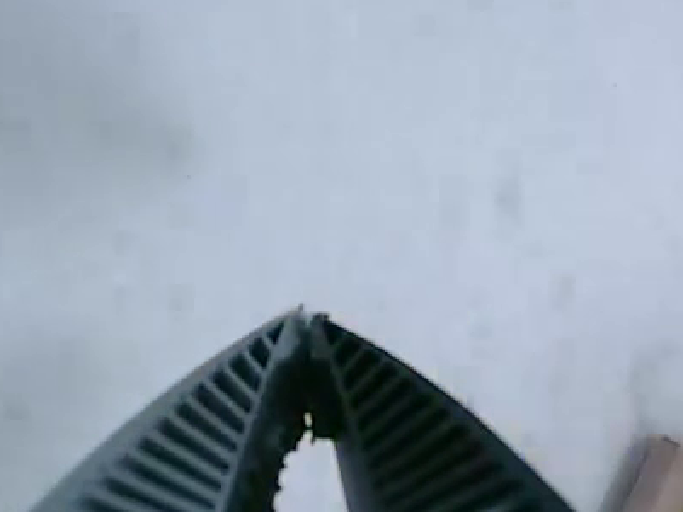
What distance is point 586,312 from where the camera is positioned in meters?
0.19

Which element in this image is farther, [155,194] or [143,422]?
[155,194]

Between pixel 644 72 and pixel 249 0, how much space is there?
0.10m

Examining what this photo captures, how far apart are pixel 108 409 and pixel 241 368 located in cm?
6.7

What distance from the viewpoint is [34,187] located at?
6.42 inches

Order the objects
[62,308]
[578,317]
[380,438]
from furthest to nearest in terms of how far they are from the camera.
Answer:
[578,317] > [62,308] > [380,438]

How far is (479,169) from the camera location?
181 mm

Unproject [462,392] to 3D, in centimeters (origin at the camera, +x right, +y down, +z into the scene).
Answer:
(2.9, 3.2, 18.5)

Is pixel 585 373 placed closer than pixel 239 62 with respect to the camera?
No

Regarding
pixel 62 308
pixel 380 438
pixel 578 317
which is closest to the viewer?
pixel 380 438

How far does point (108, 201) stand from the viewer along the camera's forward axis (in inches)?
6.54

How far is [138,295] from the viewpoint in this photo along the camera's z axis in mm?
169

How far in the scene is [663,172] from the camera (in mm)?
191

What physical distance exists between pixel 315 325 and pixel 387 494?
3.7 cm

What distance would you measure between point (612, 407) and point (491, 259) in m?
0.05

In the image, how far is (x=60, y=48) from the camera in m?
0.16

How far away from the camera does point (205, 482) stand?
93 mm

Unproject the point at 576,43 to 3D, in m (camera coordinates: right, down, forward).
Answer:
(0.057, -0.052, 0.184)

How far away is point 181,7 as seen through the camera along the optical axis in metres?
0.17

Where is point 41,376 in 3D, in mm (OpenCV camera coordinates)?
(-63, 25, 167)
